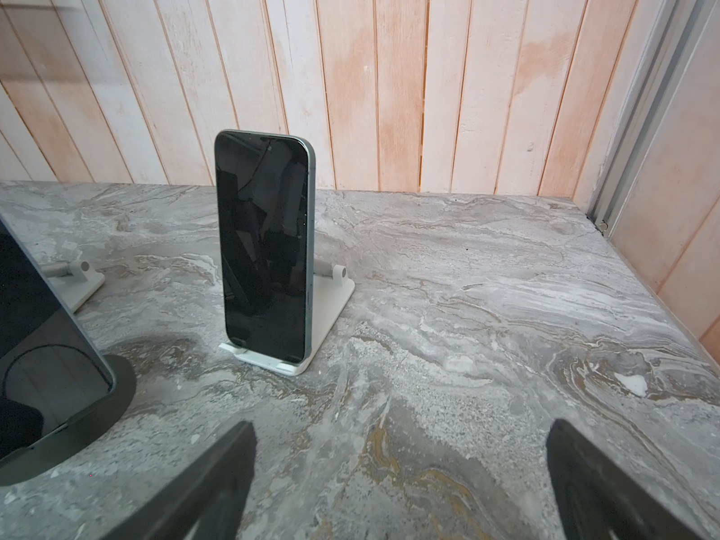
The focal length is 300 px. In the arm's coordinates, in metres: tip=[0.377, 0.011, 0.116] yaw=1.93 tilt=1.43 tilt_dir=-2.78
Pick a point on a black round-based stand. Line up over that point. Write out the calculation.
Black round-based stand: at (62, 443)
Going straight down, the gripper lands: below the image
Gap right in the image ≈ -0.219 m
Gap up in the image ≈ 0.052 m
Image right, in the arm's axes = (cos(yaw), sin(yaw)) = (cos(1.93), sin(1.93)) = (-0.352, 0.936)
Image up, in the arm's axes = (-sin(yaw), cos(yaw)) = (-0.936, -0.352)
Move = gap right * image right + gap up * image up = -0.219 * (-0.352, 0.936) + 0.052 * (-0.936, -0.352) = (0.028, -0.223) m
New position = tip + move = (0.377, 0.011) + (0.028, -0.223) = (0.405, -0.212) m
Length of the move = sqrt(0.028^2 + (-0.223)^2) = 0.225 m
Lined up before the move (within 0.02 m)? 0.225 >= 0.02, so no
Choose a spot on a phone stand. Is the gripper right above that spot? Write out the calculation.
Phone stand: at (332, 285)
Going straight down, the gripper lands: below the image
Gap right in the image ≈ -0.064 m
Gap up in the image ≈ 0.185 m
Image right, in the arm's axes = (cos(yaw), sin(yaw)) = (cos(1.93), sin(1.93)) = (-0.352, 0.936)
Image up, in the arm's axes = (-sin(yaw), cos(yaw)) = (-0.936, -0.352)
Move = gap right * image right + gap up * image up = -0.064 * (-0.352, 0.936) + 0.185 * (-0.936, -0.352) = (-0.151, -0.125) m
New position = tip + move = (0.377, 0.011) + (-0.151, -0.125) = (0.226, -0.114) m
Length of the move = sqrt((-0.151)^2 + (-0.125)^2) = 0.196 m
Lined up (within 0.02 m)? 0.196 >= 0.02, so no
